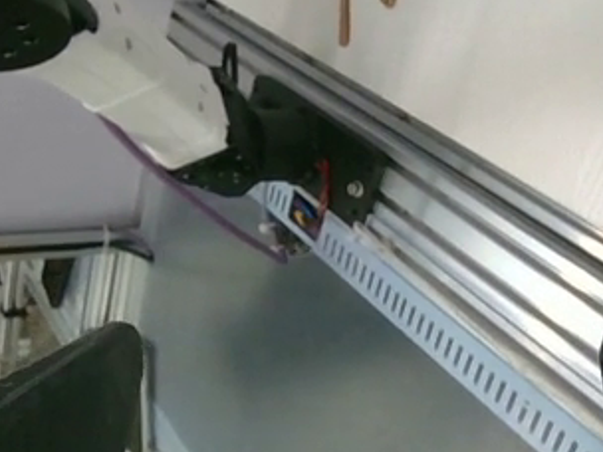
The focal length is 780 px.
Seen from the camera, of the point at 237,431 and the point at 431,308 the further one is the point at 237,431.
Measured from the camera, the point at 225,183 is 622 mm away.
The scene depth at the point at 409,260 is 602 mm.
Weighing the point at 272,314 against the point at 272,145 for camera distance, the nearer is the point at 272,145.
